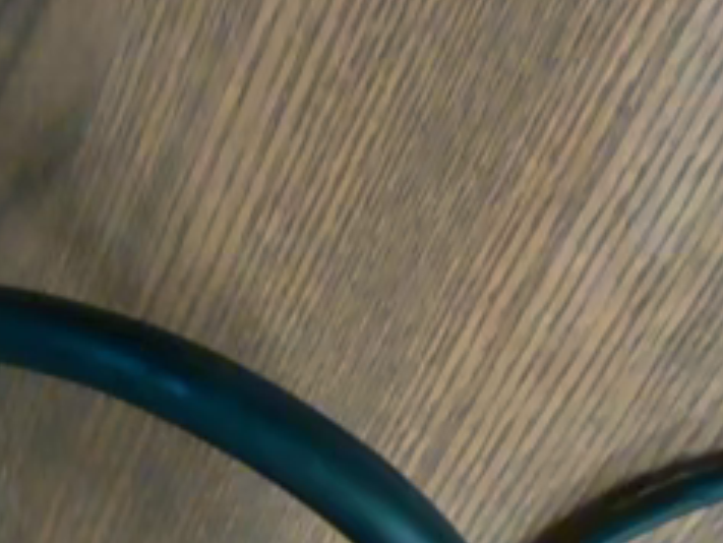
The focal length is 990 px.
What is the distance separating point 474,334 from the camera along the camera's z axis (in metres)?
0.159

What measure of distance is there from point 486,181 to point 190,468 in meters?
0.074

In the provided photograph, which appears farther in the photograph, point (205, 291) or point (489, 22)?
point (205, 291)

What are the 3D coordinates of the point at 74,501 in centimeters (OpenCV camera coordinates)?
(-5.1, 4.2, 18.8)

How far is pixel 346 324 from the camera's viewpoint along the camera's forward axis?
16.5 cm

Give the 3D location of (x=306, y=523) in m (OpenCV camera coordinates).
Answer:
(-0.009, 0.044, 0.177)

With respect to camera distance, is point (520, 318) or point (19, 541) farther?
point (19, 541)

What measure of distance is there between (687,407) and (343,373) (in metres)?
0.057

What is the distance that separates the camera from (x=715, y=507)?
0.156 metres

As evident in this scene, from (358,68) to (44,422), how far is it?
86mm

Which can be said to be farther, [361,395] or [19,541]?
[19,541]

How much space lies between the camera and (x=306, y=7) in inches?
6.00

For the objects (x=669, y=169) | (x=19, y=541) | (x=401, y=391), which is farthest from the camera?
(x=19, y=541)

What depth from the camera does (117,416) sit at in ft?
0.593

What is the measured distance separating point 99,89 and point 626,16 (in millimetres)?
83

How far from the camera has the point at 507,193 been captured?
15.2 cm

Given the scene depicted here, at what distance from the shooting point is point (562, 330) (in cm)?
15.5

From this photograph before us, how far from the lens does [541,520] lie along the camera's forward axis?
0.165 meters

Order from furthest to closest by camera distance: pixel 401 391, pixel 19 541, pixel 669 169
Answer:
1. pixel 19 541
2. pixel 401 391
3. pixel 669 169

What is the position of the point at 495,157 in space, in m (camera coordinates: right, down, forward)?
(0.021, -0.017, 0.151)

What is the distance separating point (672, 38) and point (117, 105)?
0.087m

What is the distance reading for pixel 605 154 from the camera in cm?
14.6

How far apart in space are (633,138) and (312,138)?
0.049 metres
